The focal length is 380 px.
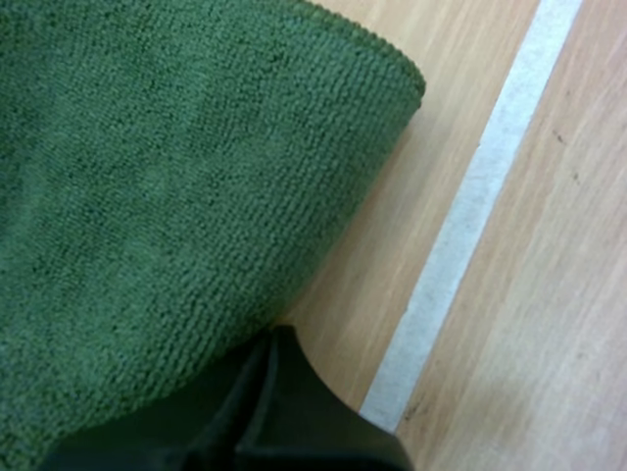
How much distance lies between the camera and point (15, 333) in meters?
0.098

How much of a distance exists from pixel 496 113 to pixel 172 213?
0.339 ft

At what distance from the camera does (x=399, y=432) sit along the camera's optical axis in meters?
0.114

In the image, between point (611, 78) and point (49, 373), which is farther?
point (611, 78)

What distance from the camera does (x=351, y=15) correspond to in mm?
136

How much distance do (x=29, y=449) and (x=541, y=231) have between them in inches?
5.87

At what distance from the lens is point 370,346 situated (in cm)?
11.9

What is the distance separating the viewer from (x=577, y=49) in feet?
0.392

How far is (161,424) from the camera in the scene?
0.057m

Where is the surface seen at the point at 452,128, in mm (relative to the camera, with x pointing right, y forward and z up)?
(44, 123, 36)

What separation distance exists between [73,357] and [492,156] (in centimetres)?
13.0

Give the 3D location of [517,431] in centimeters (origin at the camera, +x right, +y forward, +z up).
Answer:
(5.7, 10.8, -5.5)

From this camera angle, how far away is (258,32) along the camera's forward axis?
0.100m

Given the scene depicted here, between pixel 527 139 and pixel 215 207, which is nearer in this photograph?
pixel 215 207

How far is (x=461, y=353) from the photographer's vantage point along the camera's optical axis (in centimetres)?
11.3

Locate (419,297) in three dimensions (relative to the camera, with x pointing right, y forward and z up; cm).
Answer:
(3.2, 11.8, -1.8)

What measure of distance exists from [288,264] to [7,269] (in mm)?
79

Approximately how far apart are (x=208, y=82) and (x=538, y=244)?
106 millimetres

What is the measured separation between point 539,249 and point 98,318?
4.87 inches

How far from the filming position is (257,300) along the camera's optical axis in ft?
0.306
